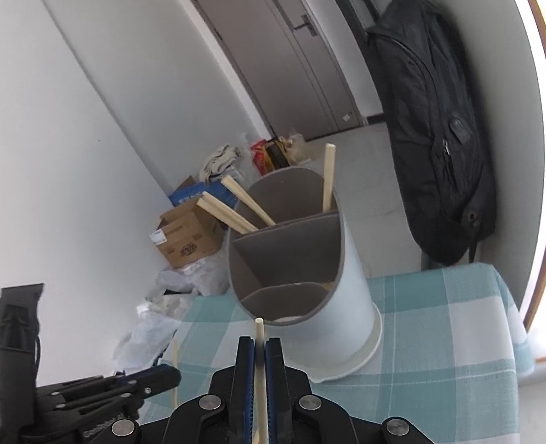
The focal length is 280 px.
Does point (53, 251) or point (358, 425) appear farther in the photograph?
point (53, 251)

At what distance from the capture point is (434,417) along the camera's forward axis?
0.533 feet

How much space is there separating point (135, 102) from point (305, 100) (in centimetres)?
146.3

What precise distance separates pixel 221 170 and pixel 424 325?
1.380 m

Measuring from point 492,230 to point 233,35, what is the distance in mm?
2468

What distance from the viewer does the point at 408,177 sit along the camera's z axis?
408 millimetres

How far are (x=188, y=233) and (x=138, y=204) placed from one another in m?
0.314

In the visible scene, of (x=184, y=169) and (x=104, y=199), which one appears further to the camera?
(x=184, y=169)

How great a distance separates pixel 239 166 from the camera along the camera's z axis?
156.9 centimetres

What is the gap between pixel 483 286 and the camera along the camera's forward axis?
0.241 metres

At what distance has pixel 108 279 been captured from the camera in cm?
101.3

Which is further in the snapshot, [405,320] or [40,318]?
[40,318]

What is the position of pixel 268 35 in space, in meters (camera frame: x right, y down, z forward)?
(-0.017, -1.598, 2.021)

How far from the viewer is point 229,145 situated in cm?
150.0

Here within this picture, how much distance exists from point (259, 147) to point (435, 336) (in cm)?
190.2

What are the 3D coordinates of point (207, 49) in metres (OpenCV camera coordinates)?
(-0.538, -1.540, 2.098)

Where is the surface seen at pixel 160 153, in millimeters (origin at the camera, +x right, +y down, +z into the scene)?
(-618, -403, 1464)

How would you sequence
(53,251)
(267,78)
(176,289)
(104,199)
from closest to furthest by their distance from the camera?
(53,251)
(104,199)
(176,289)
(267,78)

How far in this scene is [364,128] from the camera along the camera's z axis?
2.229 metres

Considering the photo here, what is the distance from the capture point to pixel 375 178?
142.7 cm

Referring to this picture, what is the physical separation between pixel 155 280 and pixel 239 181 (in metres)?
0.695

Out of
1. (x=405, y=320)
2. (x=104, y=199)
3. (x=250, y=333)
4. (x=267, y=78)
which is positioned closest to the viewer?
(x=405, y=320)

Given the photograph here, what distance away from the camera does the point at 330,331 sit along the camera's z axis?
20.6 cm
